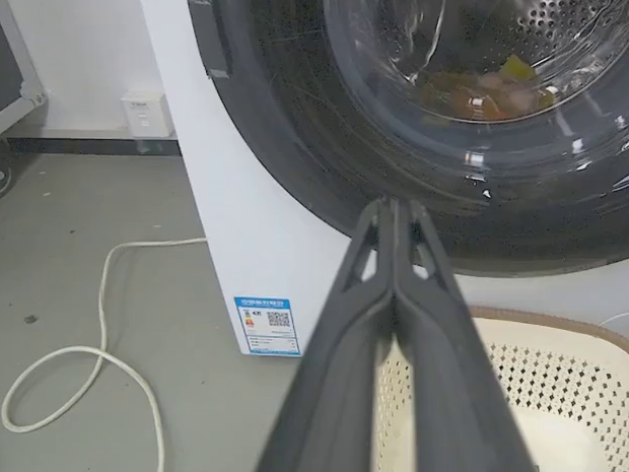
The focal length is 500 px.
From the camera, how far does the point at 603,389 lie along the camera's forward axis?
524mm

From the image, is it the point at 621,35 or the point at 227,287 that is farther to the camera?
the point at 227,287

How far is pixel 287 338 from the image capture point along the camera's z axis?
26.03 inches

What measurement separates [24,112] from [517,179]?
107.5cm

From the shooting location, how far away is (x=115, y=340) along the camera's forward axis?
31.42 inches

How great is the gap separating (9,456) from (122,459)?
0.14 meters

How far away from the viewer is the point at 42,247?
39.62 inches

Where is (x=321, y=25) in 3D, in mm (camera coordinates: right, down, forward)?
(5, -174, 403)

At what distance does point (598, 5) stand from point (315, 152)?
27.1cm

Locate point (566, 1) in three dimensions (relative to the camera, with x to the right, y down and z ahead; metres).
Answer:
(0.207, -0.194, 0.367)

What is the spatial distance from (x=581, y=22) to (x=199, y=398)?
0.63 m

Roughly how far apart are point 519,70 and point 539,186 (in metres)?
0.11

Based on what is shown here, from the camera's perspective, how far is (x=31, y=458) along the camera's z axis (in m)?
0.68

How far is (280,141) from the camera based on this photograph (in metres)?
0.44

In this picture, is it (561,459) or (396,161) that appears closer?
(396,161)

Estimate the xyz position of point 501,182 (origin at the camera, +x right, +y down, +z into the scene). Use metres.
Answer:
(0.173, -0.048, 0.438)

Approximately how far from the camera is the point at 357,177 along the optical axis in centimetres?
44.6

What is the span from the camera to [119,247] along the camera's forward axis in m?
0.96

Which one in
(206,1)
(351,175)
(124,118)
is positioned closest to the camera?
(206,1)

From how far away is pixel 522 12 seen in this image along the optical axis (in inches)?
15.05

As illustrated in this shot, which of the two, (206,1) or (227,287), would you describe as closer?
(206,1)

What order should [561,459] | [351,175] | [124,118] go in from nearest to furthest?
1. [351,175]
2. [561,459]
3. [124,118]

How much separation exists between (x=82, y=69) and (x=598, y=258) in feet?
3.58
